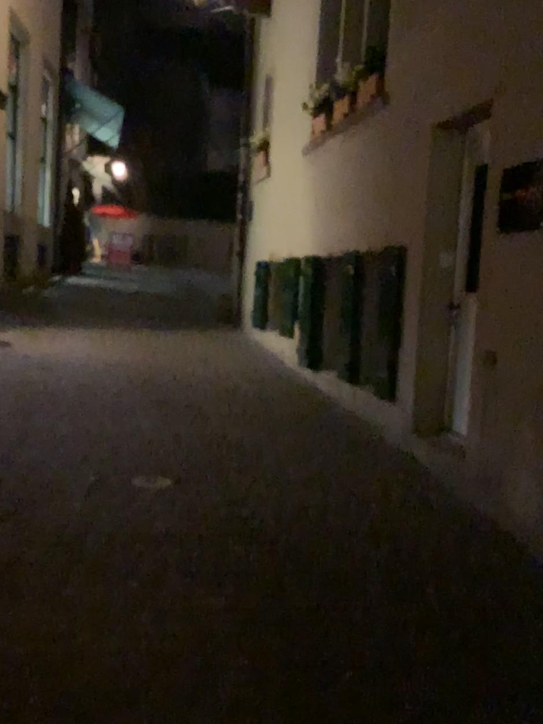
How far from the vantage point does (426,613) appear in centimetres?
317

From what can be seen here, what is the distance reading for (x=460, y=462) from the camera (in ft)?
16.0

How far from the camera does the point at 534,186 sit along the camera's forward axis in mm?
4072

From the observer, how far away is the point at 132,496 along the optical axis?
4.24m

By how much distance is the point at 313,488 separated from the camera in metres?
4.61

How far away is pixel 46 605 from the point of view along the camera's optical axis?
3.02 meters

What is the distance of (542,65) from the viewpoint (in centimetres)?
407

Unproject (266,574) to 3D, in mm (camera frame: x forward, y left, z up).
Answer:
(3419, 19, -790)

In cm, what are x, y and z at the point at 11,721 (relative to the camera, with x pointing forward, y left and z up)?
(231, 66, -92)

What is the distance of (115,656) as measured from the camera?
8.84ft

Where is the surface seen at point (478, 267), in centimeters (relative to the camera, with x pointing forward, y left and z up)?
(482, -106, 48)

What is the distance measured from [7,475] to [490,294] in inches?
99.7

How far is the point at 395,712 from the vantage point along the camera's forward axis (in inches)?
97.7
